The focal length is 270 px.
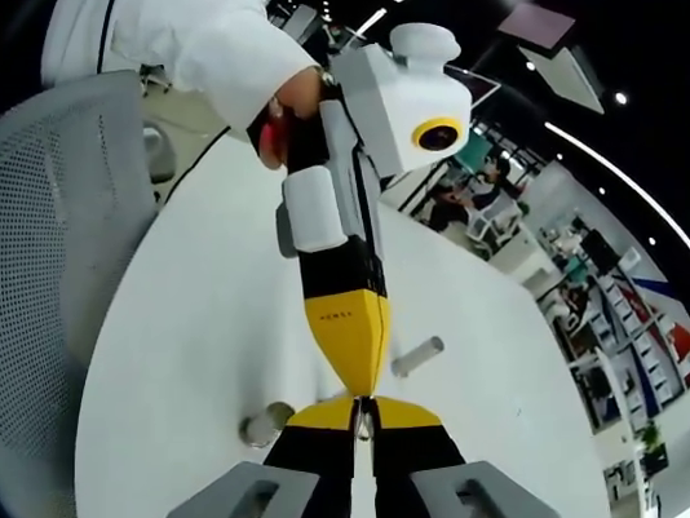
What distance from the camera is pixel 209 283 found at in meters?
0.242

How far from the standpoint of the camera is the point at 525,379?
44.8 cm

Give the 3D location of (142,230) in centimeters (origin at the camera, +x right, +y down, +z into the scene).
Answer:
(-21.7, -3.4, 23.5)

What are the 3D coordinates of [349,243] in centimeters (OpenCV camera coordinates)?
(0.2, -0.6, 10.4)

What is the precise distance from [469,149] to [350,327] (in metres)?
1.914

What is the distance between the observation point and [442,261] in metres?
0.579

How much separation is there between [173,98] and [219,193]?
3.099 m

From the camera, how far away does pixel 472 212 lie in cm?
234.4

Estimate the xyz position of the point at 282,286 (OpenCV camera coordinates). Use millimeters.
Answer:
(-68, 29, 292)

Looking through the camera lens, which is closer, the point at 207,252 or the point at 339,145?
the point at 339,145

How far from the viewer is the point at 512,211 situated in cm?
273.5

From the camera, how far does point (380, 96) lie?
10.5 cm

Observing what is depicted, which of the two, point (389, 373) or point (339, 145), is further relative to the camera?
point (389, 373)

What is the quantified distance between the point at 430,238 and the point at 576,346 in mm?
4733

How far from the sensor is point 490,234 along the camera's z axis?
119.24 inches

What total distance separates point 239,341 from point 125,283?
0.397 feet

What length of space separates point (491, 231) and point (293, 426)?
11.289 ft

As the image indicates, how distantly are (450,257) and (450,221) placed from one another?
77.91 inches

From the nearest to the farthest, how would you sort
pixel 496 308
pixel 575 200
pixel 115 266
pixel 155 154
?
pixel 115 266
pixel 496 308
pixel 155 154
pixel 575 200

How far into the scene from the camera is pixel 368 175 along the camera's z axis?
0.158 metres

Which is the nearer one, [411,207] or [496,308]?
[496,308]

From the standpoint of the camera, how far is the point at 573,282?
9.717ft

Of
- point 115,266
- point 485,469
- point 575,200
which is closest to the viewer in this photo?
point 485,469
